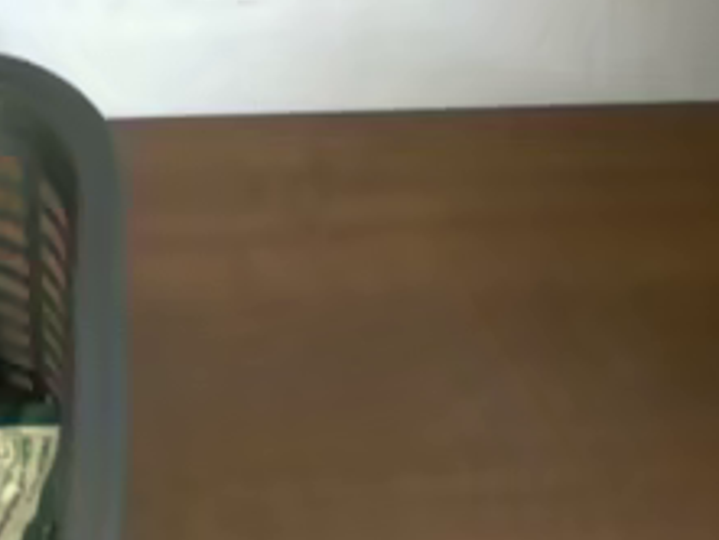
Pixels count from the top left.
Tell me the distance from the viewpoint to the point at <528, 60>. Depth: 77.3 cm.
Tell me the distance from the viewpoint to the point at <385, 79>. Depth: 76.6 cm.
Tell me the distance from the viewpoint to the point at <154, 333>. Depth: 66.9 cm.
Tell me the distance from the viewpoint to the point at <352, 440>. Depth: 65.4 cm.
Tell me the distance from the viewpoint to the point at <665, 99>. Depth: 83.8 cm.
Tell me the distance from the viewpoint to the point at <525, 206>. Depth: 76.7 cm.
